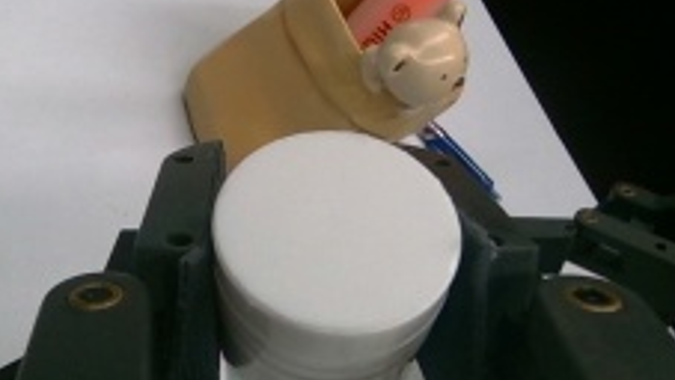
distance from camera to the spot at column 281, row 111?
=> 221 mm.
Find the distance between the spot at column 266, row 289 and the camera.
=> 79 mm.
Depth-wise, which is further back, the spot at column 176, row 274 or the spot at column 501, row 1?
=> The spot at column 501, row 1.
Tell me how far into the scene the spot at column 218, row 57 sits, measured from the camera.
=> 234 mm.
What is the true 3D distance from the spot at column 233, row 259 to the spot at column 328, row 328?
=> 15 mm.
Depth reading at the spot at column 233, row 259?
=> 81 mm.
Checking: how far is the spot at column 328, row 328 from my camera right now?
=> 77 mm.
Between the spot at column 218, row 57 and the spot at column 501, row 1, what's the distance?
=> 653 mm.
